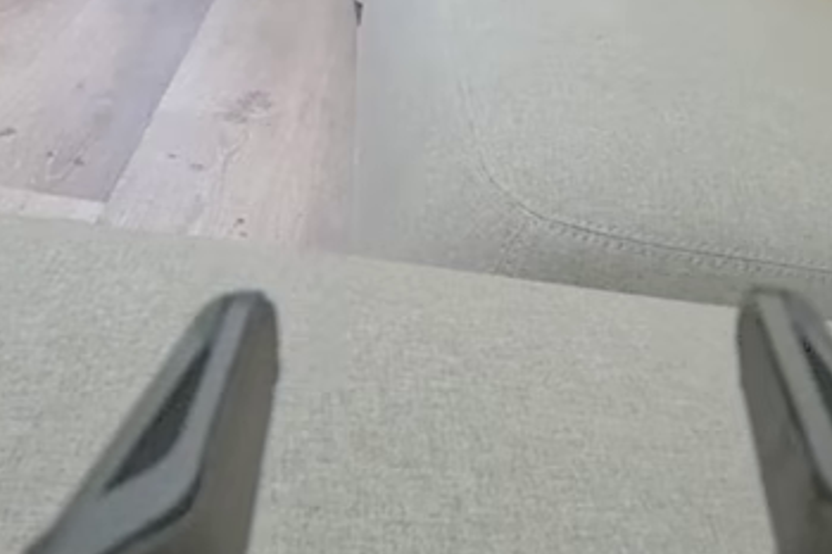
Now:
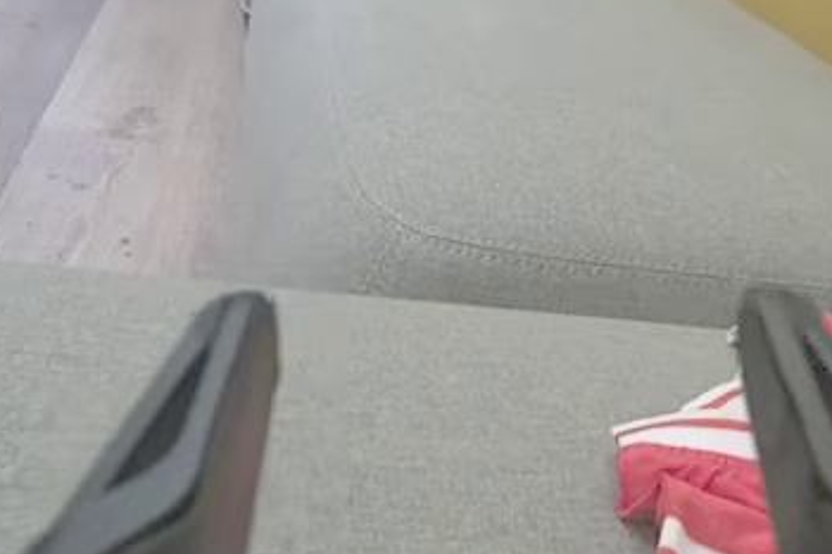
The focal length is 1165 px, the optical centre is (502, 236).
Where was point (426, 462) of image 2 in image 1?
[581, 436]
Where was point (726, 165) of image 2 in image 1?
out of view
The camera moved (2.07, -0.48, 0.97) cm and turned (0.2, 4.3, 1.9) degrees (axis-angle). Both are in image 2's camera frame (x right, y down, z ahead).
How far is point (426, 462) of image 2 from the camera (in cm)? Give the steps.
Same point in image 1: (581, 436)
Lens distortion: small
Without the rotation = (581, 436) rotated by (-0.2, -4.3, -1.9) degrees = (500, 438)
Disparity in x = 500 - 426 = 74 px
Pixels from centre = 500 - 502 = -2 px
Depth = (focal length * move right - pixels from centre * move ahead) / disparity = (1165 * 2.07 - (-2) * 0.97) / 74 = (2411.55 - (-1.94)) / 74 = 2413.49 / 74 = 32.6 cm
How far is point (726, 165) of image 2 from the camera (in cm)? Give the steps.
Same point in image 1: out of view, so can't triangulate
Depth by eye ~ 72.1 cm
